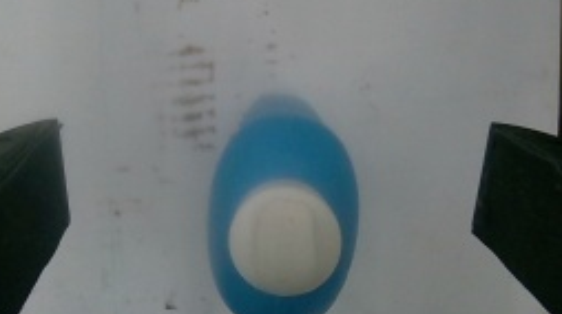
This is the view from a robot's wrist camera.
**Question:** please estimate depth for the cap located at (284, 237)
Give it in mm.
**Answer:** approximately 131 mm

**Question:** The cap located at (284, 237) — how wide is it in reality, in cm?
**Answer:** approximately 3.3 cm

